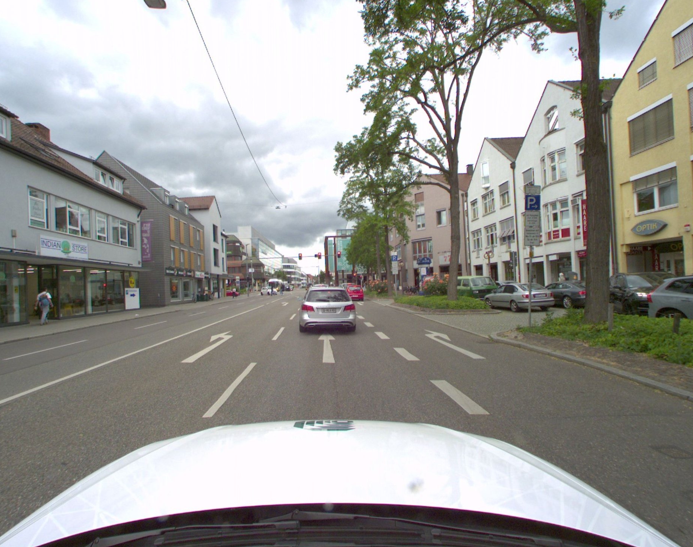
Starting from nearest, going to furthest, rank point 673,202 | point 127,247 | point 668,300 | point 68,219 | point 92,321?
point 668,300 → point 92,321 → point 673,202 → point 68,219 → point 127,247

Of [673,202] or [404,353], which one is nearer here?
[404,353]

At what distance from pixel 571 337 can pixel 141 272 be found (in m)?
32.0

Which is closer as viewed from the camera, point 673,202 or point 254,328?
point 254,328

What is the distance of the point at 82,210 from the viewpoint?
20.7m

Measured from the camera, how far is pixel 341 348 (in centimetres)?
867

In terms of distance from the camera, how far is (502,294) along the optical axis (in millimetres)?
19851

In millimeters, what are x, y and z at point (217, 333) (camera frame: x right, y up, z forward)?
(-4170, -1897, 11230)

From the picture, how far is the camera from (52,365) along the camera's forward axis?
22.8ft

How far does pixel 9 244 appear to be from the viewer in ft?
49.7

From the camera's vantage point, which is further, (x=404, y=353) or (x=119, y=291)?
(x=119, y=291)

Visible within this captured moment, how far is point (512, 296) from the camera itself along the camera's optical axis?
19003mm

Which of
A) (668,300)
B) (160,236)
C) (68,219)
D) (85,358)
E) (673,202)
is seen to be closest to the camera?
(85,358)

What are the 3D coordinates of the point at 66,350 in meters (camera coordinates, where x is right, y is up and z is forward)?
(-7.27, -1.97, 8.82)

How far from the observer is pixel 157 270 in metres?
30.7

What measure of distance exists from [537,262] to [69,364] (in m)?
36.8

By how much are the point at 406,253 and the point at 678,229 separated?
1443 inches

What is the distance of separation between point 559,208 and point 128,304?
31.9 m

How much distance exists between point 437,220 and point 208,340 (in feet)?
146

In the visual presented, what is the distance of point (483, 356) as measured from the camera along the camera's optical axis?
763 cm

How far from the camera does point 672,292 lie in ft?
34.7

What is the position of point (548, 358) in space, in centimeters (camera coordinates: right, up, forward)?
(385, -163, 735)

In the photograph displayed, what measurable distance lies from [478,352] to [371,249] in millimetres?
37317
